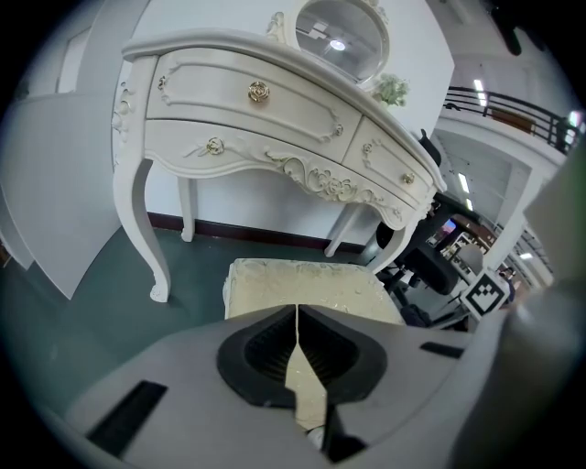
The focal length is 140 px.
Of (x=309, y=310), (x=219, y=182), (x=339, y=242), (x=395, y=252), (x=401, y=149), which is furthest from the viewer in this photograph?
(x=339, y=242)

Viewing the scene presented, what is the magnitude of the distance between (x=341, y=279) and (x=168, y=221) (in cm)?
92.3

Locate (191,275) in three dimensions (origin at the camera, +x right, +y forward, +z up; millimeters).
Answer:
(-500, 555, -197)

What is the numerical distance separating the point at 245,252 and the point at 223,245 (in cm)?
13.6

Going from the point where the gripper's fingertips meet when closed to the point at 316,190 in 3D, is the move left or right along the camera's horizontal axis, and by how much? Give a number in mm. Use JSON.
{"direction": "right", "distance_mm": 38}

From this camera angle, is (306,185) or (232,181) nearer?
(306,185)

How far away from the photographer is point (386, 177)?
0.31 metres

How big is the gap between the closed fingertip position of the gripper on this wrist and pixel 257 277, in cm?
11.1

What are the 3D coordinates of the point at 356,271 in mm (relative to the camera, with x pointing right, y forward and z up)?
(140, 296, -86)

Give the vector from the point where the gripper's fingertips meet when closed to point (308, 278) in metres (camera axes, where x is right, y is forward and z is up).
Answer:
(0.013, 0.122, -0.022)

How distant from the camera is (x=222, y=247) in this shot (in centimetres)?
74.0

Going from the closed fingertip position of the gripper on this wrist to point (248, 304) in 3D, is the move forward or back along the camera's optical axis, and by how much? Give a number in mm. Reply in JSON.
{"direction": "forward", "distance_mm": 51}

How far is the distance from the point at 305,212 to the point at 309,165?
0.59m

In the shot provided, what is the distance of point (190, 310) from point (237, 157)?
0.61m

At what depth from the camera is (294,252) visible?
94.9 centimetres

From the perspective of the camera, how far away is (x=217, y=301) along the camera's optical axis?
0.53 meters

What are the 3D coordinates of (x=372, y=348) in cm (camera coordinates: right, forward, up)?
(3.5, 4.7, -5.2)

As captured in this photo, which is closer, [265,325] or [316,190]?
[265,325]

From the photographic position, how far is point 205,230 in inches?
28.81

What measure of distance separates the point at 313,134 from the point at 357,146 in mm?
108

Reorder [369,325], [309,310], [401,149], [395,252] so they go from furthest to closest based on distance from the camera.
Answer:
[395,252] > [401,149] > [309,310] > [369,325]

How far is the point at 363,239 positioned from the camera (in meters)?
1.15

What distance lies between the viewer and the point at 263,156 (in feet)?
0.73

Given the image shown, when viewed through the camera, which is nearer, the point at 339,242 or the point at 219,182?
the point at 219,182

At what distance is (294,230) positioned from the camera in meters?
0.92

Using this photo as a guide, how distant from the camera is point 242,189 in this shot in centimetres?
67.0

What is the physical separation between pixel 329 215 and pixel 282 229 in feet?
1.08
